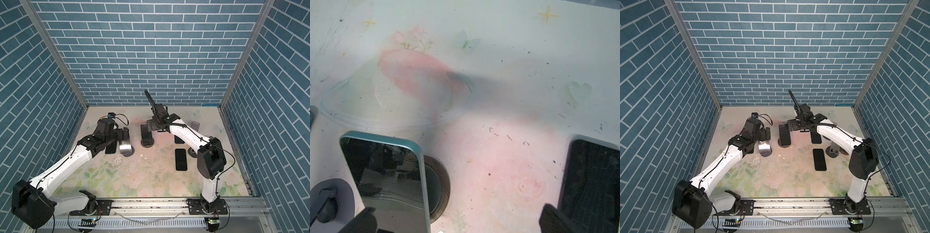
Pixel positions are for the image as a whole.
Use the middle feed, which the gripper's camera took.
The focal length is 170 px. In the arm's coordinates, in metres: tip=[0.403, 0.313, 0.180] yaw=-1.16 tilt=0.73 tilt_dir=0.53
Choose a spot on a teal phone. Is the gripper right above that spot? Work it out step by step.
Teal phone: pixel (390, 176)
Spot straight below the gripper: (465, 183)
Error right in the picture ≈ -0.062 m
Error up in the picture ≈ 0.016 m
Picture right, in the arm's axes = (cos(yaw), sin(yaw)) = (cos(-1.16), sin(-1.16)) = (0.399, -0.917)
Picture up, in the arm's axes = (-sin(yaw), cos(yaw)) = (0.917, 0.399)
Move = error right × picture right + error up × picture up = -0.062 × (0.399, -0.917) + 0.016 × (0.917, 0.399) = (-0.010, 0.063) m
New position = tip + move = (0.403, 0.313) + (-0.010, 0.063) = (0.393, 0.376) m
Length of the move = √((-0.010)² + 0.063²) = 0.064 m
Lined up (within 0.02 m)? 0.064 ≥ 0.02, so no
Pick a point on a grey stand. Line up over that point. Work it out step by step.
Grey stand: pixel (325, 201)
Spot straight below the gripper: (465, 183)
Error right in the picture ≈ -0.204 m
Error up in the picture ≈ -0.022 m
Picture right, in the arm's axes = (cos(yaw), sin(yaw)) = (cos(-1.16), sin(-1.16)) = (0.399, -0.917)
Picture up, in the arm's axes = (-sin(yaw), cos(yaw)) = (0.917, 0.399)
Move = error right × picture right + error up × picture up = -0.204 × (0.399, -0.917) + (-0.022) × (0.917, 0.399) = (-0.102, 0.178) m
New position = tip + move = (0.403, 0.313) + (-0.102, 0.178) = (0.301, 0.491) m
Length of the move = √((-0.102)² + 0.178²) = 0.205 m
Lined up to begin with (within 0.02 m)? 0.205 ≥ 0.02, so no
